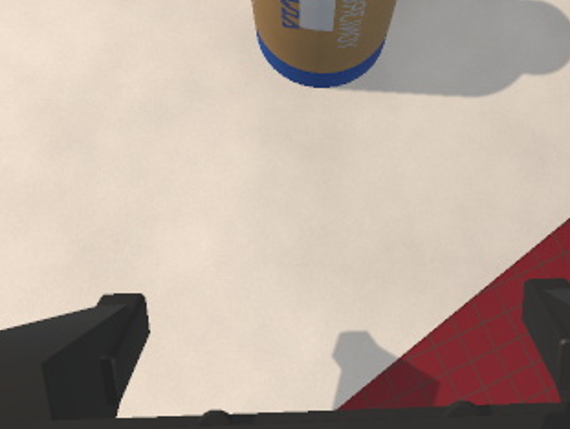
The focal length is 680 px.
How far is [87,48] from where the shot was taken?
0.26m

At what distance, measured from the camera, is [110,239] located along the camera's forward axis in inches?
9.55

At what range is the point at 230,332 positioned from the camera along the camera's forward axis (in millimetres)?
236

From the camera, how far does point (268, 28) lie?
0.22m

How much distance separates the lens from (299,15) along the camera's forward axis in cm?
19.6

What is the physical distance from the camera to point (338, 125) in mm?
248

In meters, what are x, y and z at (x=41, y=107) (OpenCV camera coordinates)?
(-0.088, -0.039, 0.252)

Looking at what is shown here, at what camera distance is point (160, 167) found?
0.25 meters

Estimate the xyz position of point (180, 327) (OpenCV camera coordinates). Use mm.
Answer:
(-35, 38, 237)

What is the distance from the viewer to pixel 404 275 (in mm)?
238

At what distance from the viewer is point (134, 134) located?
0.817ft
